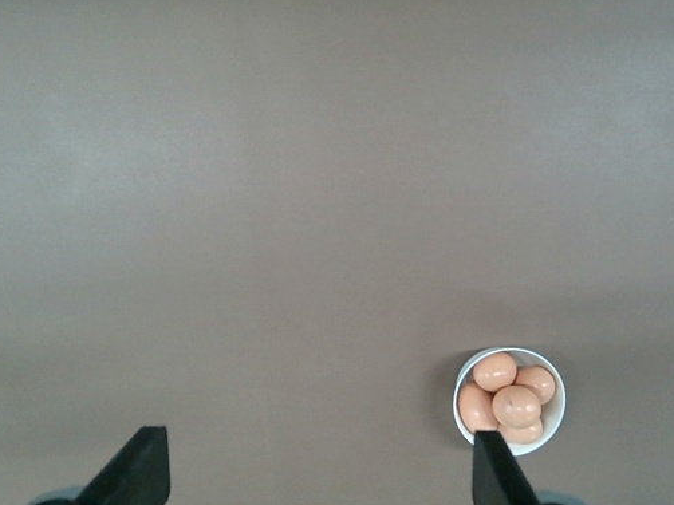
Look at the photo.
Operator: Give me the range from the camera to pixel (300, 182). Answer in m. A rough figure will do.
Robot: About 0.56 m
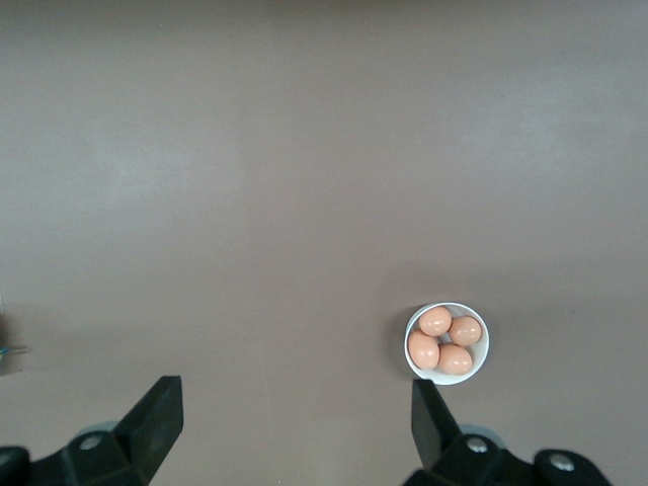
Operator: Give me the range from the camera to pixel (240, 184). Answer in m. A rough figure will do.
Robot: About 0.56 m
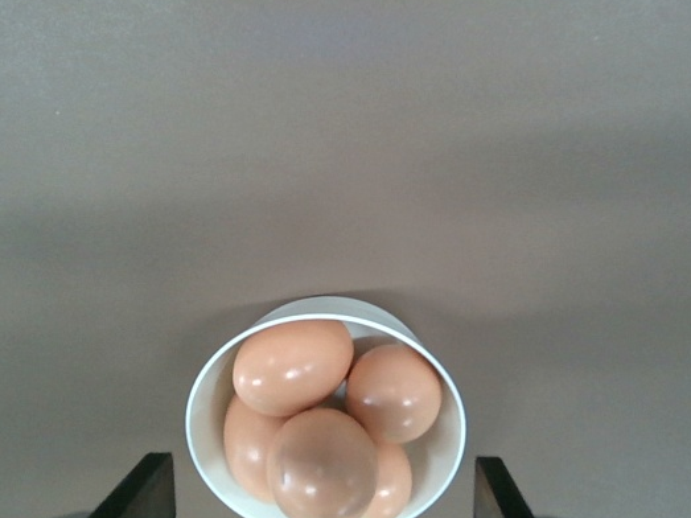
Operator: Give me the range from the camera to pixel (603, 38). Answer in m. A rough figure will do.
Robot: About 0.20 m
